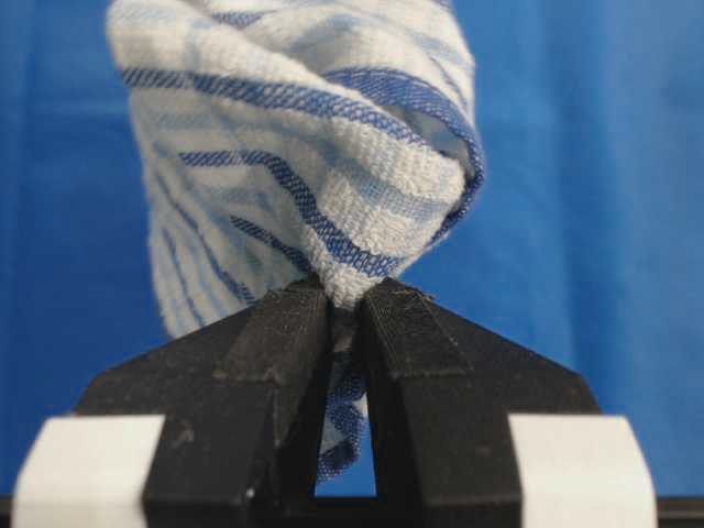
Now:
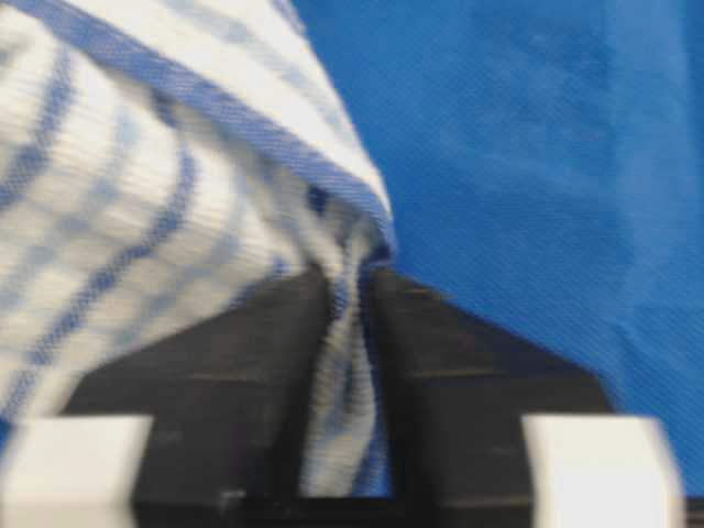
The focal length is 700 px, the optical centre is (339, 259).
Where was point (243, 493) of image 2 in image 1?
on the gripper
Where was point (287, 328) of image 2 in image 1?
on the gripper
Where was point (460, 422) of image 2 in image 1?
on the gripper
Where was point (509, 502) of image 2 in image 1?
on the gripper
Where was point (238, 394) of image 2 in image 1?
on the gripper
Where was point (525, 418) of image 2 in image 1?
on the gripper
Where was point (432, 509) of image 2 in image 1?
on the gripper
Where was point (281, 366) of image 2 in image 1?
on the gripper
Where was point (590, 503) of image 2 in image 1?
on the gripper
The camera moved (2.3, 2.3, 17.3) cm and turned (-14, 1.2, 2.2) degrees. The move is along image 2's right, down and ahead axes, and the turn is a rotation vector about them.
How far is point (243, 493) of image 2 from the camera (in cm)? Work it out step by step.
Match in image 1: it moves with the camera, so can't triangulate
Depth ≈ 8.8 cm
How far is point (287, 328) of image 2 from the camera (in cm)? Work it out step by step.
Match in image 1: it moves with the camera, so can't triangulate
Depth ≈ 11.6 cm
